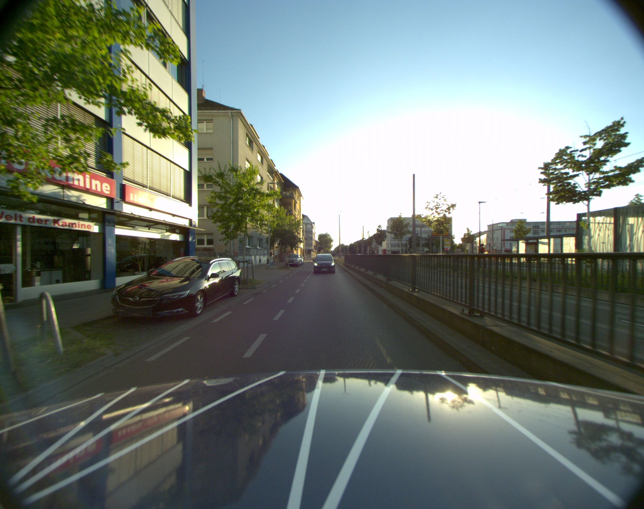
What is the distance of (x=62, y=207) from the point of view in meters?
6.58

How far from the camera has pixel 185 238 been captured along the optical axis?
13820mm

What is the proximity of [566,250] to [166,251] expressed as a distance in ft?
110

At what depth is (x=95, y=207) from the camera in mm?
8178

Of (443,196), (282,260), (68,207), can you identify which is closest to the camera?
(68,207)

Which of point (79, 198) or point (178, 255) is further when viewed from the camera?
point (178, 255)

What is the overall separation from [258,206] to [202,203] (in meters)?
13.2

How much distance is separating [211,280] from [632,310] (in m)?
10.8

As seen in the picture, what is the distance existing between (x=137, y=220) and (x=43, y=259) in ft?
12.0

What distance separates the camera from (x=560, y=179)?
812 centimetres

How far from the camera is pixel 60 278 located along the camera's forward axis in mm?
7902

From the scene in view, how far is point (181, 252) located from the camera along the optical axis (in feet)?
45.0

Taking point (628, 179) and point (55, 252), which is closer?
point (628, 179)

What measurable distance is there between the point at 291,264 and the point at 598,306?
24.4 m

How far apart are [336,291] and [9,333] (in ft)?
29.3

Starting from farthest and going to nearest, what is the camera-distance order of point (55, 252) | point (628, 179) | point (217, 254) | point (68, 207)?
point (217, 254)
point (55, 252)
point (628, 179)
point (68, 207)

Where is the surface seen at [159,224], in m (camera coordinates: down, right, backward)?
(-1.74, -8.85, -12.21)

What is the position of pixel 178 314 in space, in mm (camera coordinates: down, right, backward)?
(1347, -3396, -5307)

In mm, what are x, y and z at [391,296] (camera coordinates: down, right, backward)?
(1276, 2255, -7415)

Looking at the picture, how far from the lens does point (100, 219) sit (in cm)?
873

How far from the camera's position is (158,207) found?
10982 millimetres

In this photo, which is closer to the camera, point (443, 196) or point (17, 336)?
point (17, 336)

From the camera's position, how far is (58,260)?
33.3 ft
